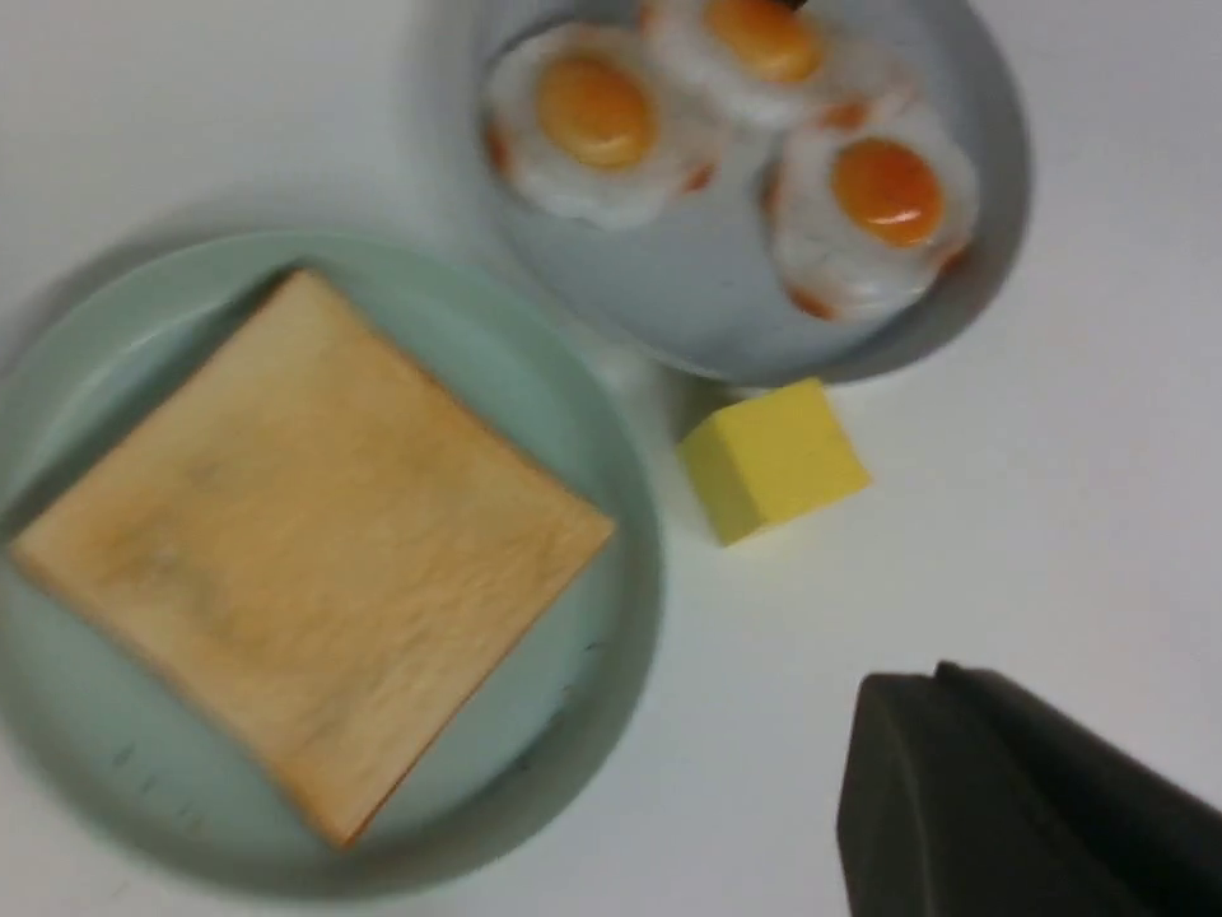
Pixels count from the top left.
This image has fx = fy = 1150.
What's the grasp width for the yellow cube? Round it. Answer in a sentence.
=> The width across the yellow cube works out to 2 inches.
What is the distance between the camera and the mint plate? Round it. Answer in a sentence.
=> The mint plate appears at a camera distance of 13 inches.
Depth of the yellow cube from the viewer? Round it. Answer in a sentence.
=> From the look of it, the yellow cube is 13 inches from the camera.
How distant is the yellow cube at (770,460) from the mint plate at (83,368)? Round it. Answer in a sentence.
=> Taking depth into account, the mint plate and the yellow cube are 8 inches apart.
